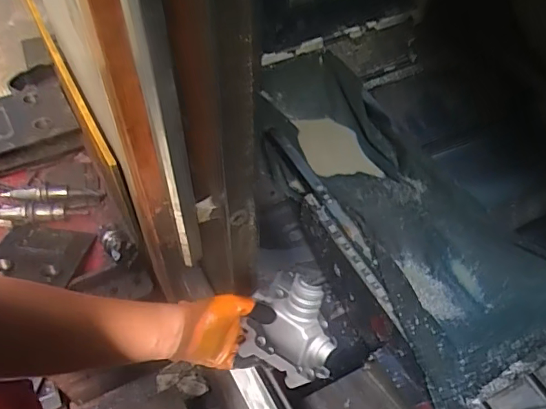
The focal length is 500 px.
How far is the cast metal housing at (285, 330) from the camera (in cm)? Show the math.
Endpoints: (289, 273), (289, 388)
Actual span ≈ 15.9 cm
Apparent span = 388 − 273 = 115 px
Distance = focal length × actual span / apparent span = 500 × 15.9 / 115 = 69.1 cm
